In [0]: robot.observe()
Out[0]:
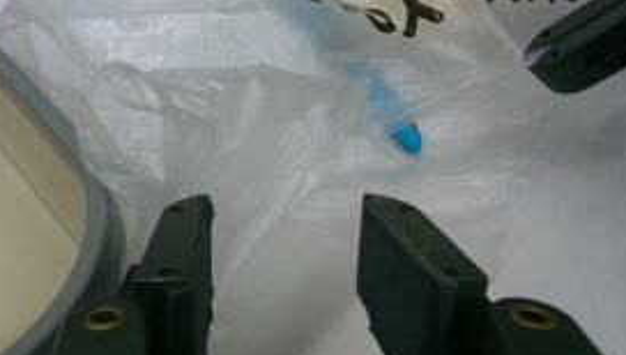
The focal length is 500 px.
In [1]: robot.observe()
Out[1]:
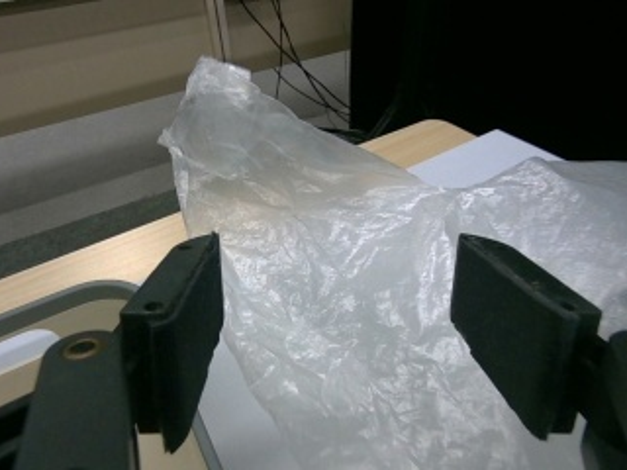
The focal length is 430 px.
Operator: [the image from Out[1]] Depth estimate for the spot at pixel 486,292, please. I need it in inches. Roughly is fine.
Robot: 4 in
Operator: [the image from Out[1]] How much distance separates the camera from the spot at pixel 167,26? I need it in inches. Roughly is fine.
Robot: 55 in
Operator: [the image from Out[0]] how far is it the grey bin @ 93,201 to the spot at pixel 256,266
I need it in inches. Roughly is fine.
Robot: 4 in
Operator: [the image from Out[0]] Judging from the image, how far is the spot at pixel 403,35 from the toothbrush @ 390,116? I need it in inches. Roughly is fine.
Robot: 2 in
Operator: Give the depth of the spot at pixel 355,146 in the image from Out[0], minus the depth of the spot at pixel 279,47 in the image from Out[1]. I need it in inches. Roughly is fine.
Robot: -53 in
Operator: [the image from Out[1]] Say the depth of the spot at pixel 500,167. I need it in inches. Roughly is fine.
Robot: 18 in
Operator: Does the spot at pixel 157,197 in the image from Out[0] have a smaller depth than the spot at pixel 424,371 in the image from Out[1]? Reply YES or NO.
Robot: YES
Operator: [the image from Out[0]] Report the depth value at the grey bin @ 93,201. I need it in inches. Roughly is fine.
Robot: 4 in
